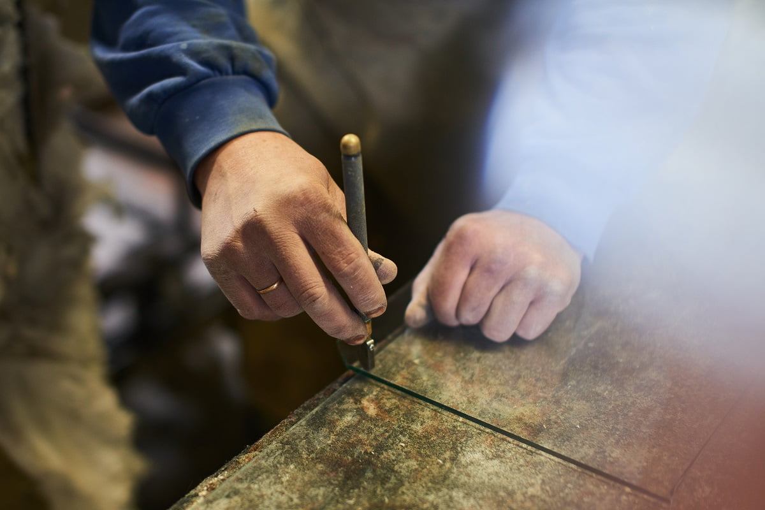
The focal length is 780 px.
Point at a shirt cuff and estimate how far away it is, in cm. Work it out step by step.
Location: (211, 120)
Endpoints: (165, 149), (261, 88)
Apparent span = sqrt((261 - 165)^2 + (149 - 88)^2) = 114 px
Physical span ≈ 8.5 cm
Depth = focal length * physical span / apparent span = 780 * 8.5 / 114 = 58.2 cm
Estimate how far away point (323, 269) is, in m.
0.51
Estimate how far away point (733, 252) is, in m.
0.58
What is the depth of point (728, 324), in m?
0.56
